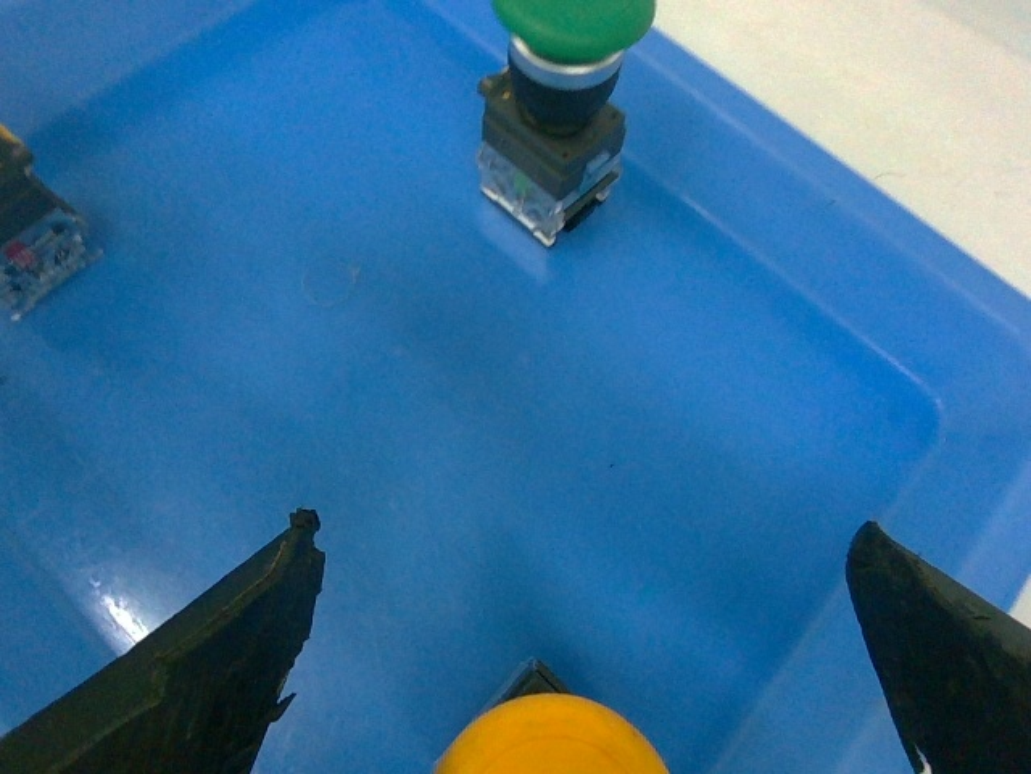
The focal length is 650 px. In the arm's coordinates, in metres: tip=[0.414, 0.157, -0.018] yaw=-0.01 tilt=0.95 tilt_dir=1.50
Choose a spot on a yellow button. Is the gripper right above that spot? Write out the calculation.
Yellow button: pixel (548, 739)
Spot straight below the gripper: (541, 605)
Offset right in the image ≈ -0.006 m
Offset up in the image ≈ -0.027 m
Image right, in the arm's axes = (cos(yaw), sin(yaw)) = (cos(-0.01), sin(-0.01)) = (1.000, -0.010)
Image up, in the arm's axes = (-sin(yaw), cos(yaw)) = (0.010, 1.000)
Move = offset right × image right + offset up × image up = -0.006 × (1.000, -0.010) + (-0.027) × (0.010, 1.000) = (-0.006, -0.027) m
Target = tip + move = (0.414, 0.157) + (-0.006, -0.027) = (0.408, 0.130) m
Distance to move = √((-0.006)² + (-0.027)²) = 0.028 m
Lined up (within 0.02 m)? 0.028 ≥ 0.02, so no
